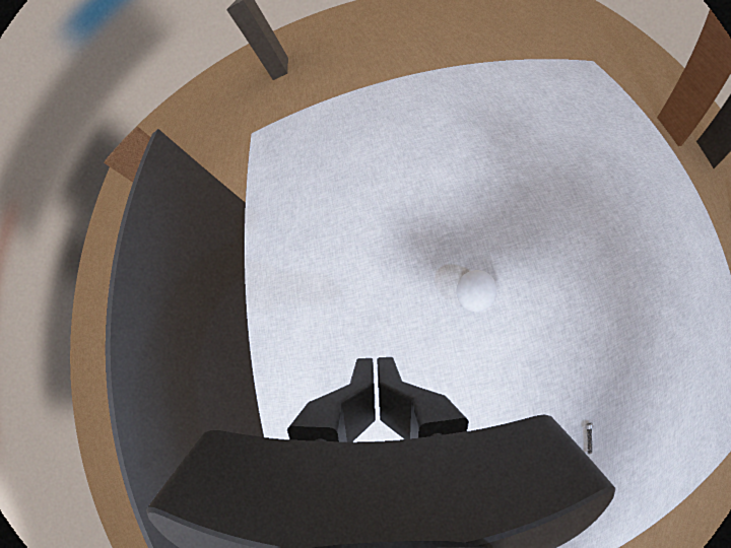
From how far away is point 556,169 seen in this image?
0.271 metres

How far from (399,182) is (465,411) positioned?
27.1cm

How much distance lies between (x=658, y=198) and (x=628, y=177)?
2.44 inches

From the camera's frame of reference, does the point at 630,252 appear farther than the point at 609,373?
Yes

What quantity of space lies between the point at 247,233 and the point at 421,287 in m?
0.254

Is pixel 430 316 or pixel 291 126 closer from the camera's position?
pixel 430 316

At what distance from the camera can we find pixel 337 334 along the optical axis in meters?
0.285

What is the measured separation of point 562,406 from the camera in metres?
0.201

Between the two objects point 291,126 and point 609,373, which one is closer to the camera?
point 609,373

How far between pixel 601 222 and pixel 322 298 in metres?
0.355

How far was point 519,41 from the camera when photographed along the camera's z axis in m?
1.434

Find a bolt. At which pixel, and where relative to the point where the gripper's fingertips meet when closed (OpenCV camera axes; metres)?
[589,436], offset (0.227, 0.117, 0.045)

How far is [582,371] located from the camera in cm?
20.5

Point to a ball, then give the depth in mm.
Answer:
[476,290], 224 mm

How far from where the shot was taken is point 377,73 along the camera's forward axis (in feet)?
5.277

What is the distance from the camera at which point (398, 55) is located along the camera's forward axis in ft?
5.379

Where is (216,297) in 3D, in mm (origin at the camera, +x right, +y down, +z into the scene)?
(-284, 46, 463)

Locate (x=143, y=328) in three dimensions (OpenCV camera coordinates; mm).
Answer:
(-310, 76, 284)

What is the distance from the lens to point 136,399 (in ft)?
0.766
